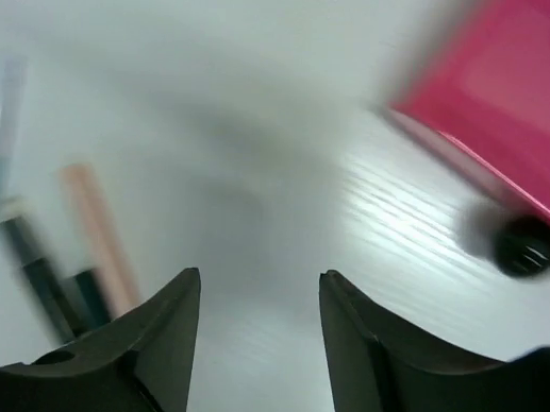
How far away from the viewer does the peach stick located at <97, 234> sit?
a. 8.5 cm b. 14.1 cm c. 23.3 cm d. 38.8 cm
c. 23.3 cm

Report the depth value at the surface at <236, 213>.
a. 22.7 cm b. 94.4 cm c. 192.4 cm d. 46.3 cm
a. 22.7 cm

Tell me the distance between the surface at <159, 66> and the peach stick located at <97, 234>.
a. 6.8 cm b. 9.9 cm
b. 9.9 cm

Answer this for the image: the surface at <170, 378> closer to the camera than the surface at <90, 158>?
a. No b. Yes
b. Yes

